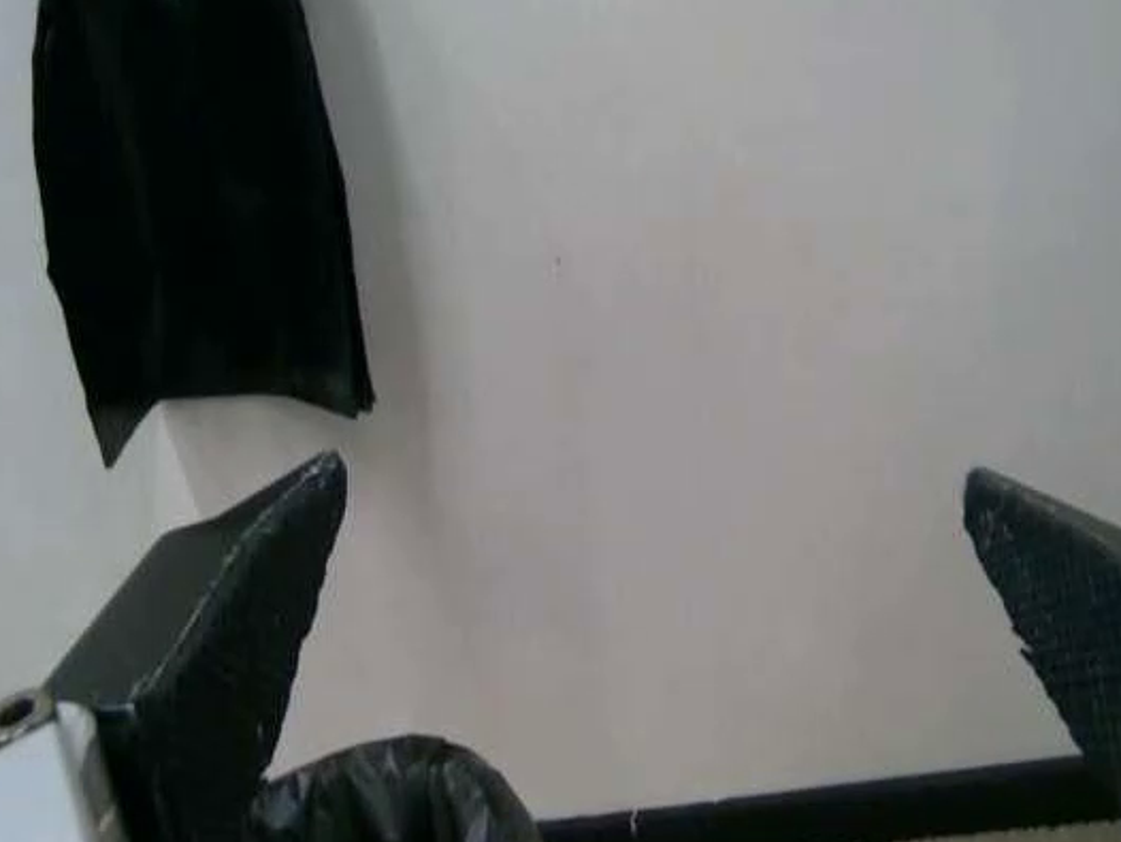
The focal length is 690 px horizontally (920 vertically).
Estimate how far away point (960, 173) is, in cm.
46.1
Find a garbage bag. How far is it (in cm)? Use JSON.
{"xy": [190, 188], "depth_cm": 45.4}
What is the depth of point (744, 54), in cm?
45.3
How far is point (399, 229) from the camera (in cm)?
51.1
